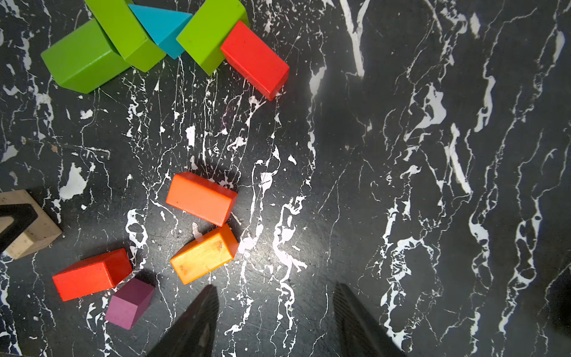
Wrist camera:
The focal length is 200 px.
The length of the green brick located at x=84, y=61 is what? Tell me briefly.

It's 0.061 m long.

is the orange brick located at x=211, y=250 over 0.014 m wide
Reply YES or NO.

YES

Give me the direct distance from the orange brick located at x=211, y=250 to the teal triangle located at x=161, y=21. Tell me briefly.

About 0.198 m apart.

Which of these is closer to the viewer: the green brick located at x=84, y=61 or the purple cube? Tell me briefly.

The green brick, by the look of it.

